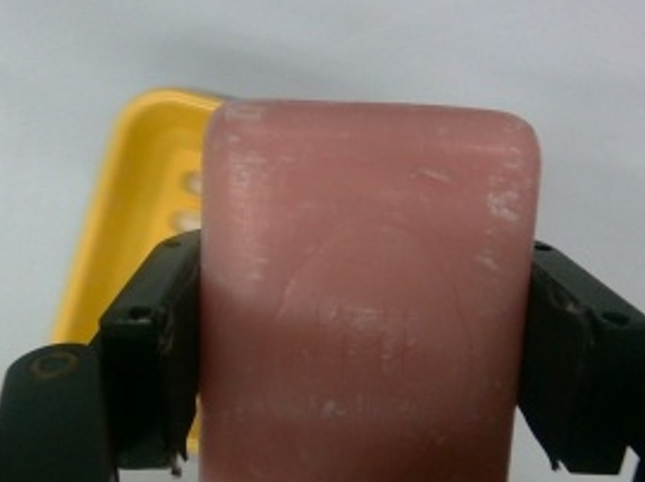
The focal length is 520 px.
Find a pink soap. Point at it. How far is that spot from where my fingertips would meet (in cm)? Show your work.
Where the fingertips would meet: at (338, 275), depth ≈ 11.2 cm
Pink soap: at (371, 199), depth ≈ 6.5 cm
Forward = object depth − fingertip depth = 6.5 − 11.2 = -4.7 cm
Right of the fingertips ≈ 0.0 cm
Down from the fingertips ≈ -1.2 cm
Total distance = √(forward² + right² + down²) = √((-4.7)² + 0.0² + (-1.2)²) = 4.9 cm
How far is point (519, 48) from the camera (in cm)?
23.8
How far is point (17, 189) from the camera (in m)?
0.227
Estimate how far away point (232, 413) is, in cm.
7.1
